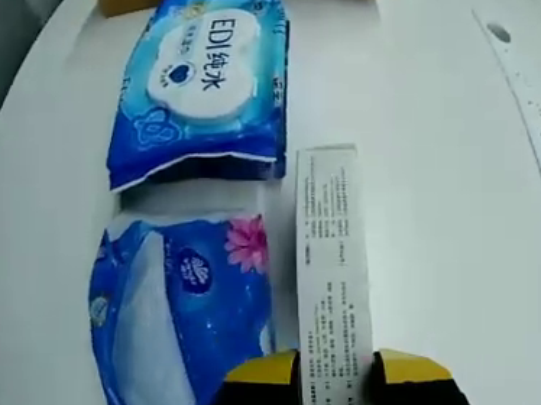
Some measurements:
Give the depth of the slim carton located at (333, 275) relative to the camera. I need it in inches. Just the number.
4.3

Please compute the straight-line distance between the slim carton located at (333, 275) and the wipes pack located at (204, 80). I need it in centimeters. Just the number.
14.3

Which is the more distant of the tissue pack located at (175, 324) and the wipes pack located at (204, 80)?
wipes pack

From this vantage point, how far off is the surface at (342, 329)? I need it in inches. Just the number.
4.0

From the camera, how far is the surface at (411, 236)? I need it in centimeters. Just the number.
18.7

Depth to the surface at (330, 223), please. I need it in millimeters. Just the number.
117

